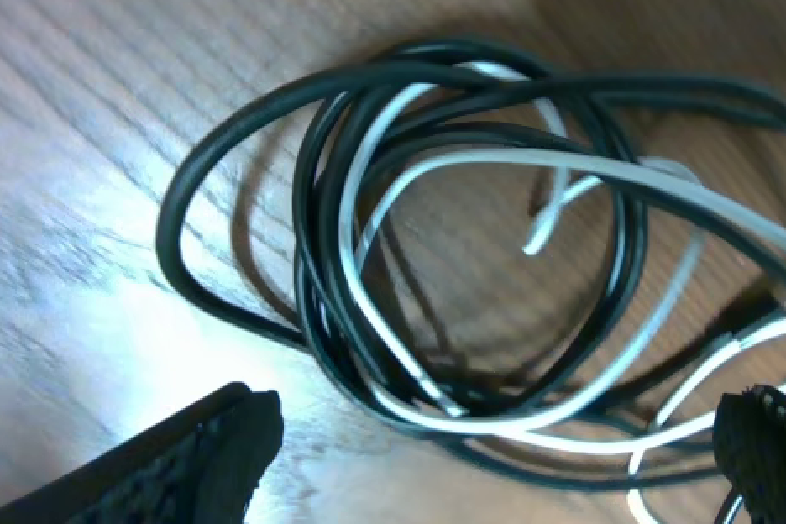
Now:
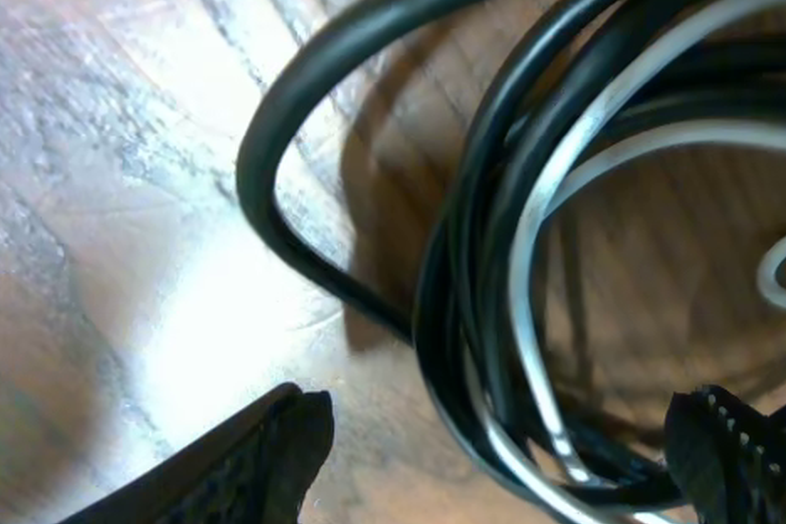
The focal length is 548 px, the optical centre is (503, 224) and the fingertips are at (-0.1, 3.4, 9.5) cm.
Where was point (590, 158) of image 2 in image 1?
[382, 196]
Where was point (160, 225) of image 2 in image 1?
[120, 319]
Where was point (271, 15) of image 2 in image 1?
[161, 162]
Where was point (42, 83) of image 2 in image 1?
[17, 243]
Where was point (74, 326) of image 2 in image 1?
[65, 410]
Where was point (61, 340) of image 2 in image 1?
[57, 423]
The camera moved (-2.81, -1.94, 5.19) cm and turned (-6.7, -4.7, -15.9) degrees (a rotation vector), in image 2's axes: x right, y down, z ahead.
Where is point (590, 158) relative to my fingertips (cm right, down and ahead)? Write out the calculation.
In image 1: (382, 196)
Lens distortion: small
With the camera's turn undone = (382, 196) rotated by (6.7, 4.7, 15.9) degrees = (447, 107)
Shift in x = 447 - 590 = -143 px
Pixels from centre = 447 - 503 = -56 px
Depth = (focal length · move right - pixels from centre · move ahead) / shift = (548 · (-2.81) - (-56) · 5.19) / (-143) = (-1539.88 - (-290.64)) / (-143) = -1249.24 / (-143) = 8.7 cm
Right of the camera = (x - centre x) · depth / focal length = (590 - 503) · 8.7 / 548 = 1.4 cm
Down from the camera = (y - centre y) · depth / focal length = (158 - 224) · 8.7 / 548 = -1.0 cm
From the fingertips = (right, down, depth) - fingertips = (1.4, -1.0, 8.7) - (-0.1, 3.4, 9.5) = (1.5, -4.4, -0.8) cm
Between the fingers? no
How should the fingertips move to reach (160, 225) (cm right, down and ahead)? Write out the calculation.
In image 1: (120, 319)
Lens distortion: small
With the camera's turn undone = (120, 319) rotated by (6.7, 4.7, 15.9) degrees = (182, 155)
Shift in y = 155 - 225 = -70 px
Pixels from centre = 155 - 224 = -69 px
Depth = (focal length · move down - pixels from centre · move ahead) / shift = (548 · (-1.94) - (-69) · 5.19) / (-70) = (-1063.12 - (-358.11)) / (-70) = -705.01 / (-70) = 10.1 cm
Right of the camera = (x - centre x) · depth / focal length = (160 - 503) · 10.1 / 548 = -6.3 cm
Down from the camera = (y - centre y) · depth / focal length = (225 - 224) · 10.1 / 548 = 0.0 cm
From the fingertips = (right, down, depth) - fingertips = (-6.3, 0.0, 10.1) - (-0.1, 3.4, 9.5) = (-6.2, -3.4, 0.6) cm
Between the fingers? no
